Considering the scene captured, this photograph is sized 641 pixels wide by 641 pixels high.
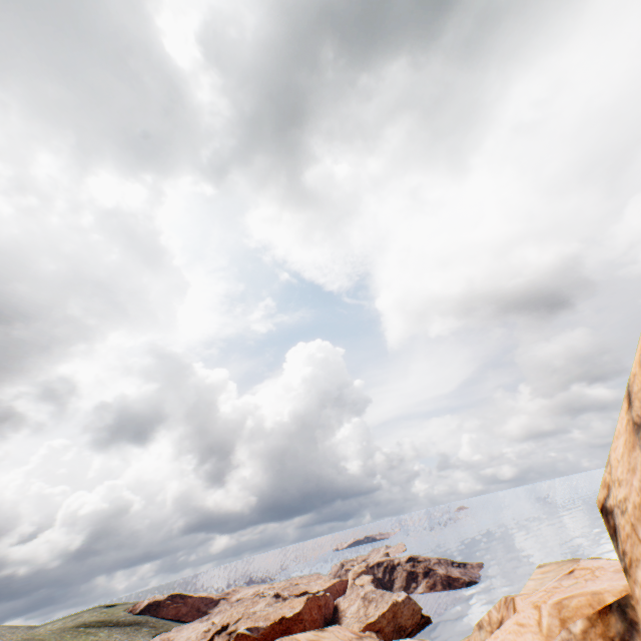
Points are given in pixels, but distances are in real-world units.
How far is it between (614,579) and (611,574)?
0.42 m

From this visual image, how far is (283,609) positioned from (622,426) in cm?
10189

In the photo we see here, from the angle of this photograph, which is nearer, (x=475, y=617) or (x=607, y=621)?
(x=607, y=621)

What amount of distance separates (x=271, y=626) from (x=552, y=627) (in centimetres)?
8786

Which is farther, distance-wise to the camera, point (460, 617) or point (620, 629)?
point (460, 617)

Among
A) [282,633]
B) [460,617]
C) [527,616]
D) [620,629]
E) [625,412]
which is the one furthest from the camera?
[460,617]

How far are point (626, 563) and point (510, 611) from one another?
8569mm

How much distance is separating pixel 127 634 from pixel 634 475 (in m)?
117

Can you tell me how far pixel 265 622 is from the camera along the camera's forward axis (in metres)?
74.2

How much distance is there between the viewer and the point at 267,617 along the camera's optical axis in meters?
76.8

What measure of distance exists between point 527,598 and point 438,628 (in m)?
94.9

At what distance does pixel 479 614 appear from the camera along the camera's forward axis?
3054 inches

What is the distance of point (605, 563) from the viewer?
29.8 feet

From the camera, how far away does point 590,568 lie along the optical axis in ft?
30.1

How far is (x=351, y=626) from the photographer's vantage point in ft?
245

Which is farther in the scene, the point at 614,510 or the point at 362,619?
the point at 362,619

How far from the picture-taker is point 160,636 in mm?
77500

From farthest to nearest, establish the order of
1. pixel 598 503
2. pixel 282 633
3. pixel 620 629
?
1. pixel 282 633
2. pixel 598 503
3. pixel 620 629

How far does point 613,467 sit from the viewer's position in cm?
523

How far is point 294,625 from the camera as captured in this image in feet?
241

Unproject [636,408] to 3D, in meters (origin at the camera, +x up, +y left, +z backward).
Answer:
(-1.26, -4.54, -4.61)

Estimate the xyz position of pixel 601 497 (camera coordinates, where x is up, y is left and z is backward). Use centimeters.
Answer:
(-311, -494, -564)

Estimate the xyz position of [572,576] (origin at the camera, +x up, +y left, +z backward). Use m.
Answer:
(-7.32, -7.20, -9.16)
